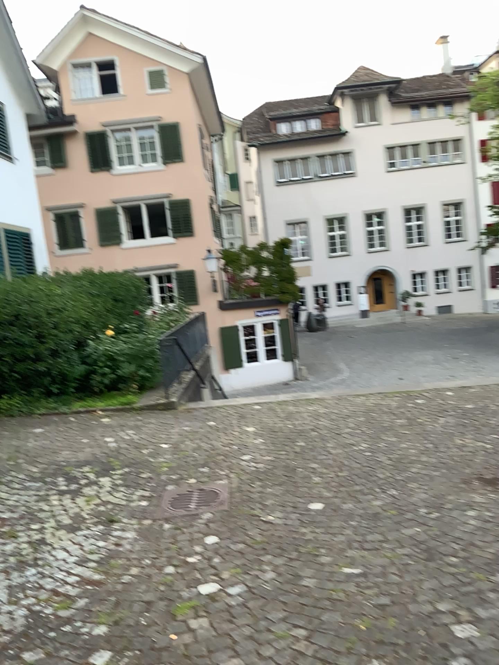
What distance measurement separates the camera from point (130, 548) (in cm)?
370

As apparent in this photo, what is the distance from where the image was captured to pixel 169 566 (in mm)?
3393

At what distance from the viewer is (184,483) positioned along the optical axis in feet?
16.2

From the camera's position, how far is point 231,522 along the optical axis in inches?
157

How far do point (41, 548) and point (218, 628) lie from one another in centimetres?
170

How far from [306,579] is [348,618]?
1.44 ft

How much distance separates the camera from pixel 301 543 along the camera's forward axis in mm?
3527

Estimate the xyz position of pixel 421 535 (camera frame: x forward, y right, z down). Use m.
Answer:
(3.47, 1.07, 1.28)

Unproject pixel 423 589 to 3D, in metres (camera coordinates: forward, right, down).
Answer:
(2.84, 0.89, 1.33)

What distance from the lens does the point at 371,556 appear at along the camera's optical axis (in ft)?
10.7

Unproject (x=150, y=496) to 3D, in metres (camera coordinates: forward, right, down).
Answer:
(4.68, -0.85, 1.40)

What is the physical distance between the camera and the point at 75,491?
494cm

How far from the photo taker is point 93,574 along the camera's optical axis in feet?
11.1

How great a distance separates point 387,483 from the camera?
441cm
